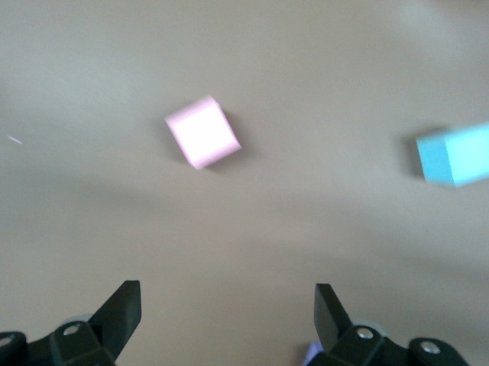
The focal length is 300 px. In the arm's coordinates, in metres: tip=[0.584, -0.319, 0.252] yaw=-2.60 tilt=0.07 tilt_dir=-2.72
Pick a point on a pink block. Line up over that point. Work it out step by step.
Pink block: pixel (199, 126)
Where the gripper would land: (228, 213)
Gap right in the picture ≈ -0.029 m
Gap up in the picture ≈ 0.114 m
Picture right, in the arm's axes = (cos(yaw), sin(yaw)) = (cos(-2.60), sin(-2.60)) = (-0.857, -0.516)
Picture up, in the arm's axes = (-sin(yaw), cos(yaw)) = (0.516, -0.857)
Move = gap right * picture right + gap up * picture up = -0.029 * (-0.857, -0.516) + 0.114 * (0.516, -0.857) = (0.084, -0.083) m
Target = tip + move = (0.584, -0.319) + (0.084, -0.083) = (0.668, -0.402) m
Distance to move = sqrt(0.084^2 + (-0.083)^2) = 0.118 m
Lined up before the move (within 0.02 m)? 0.118 >= 0.02, so no
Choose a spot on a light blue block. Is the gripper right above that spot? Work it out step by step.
Light blue block: pixel (454, 156)
Where the gripper would land: (228, 213)
Gap right in the picture ≈ 0.271 m
Gap up in the picture ≈ 0.075 m
Picture right, in the arm's axes = (cos(yaw), sin(yaw)) = (cos(-2.60), sin(-2.60)) = (-0.857, -0.516)
Picture up, in the arm's axes = (-sin(yaw), cos(yaw)) = (0.516, -0.857)
Move = gap right * picture right + gap up * picture up = 0.271 * (-0.857, -0.516) + 0.075 * (0.516, -0.857) = (-0.194, -0.204) m
Target = tip + move = (0.584, -0.319) + (-0.194, -0.204) = (0.390, -0.523) m
Distance to move = sqrt((-0.194)^2 + (-0.204)^2) = 0.282 m
Lined up (within 0.02 m)? 0.282 >= 0.02, so no
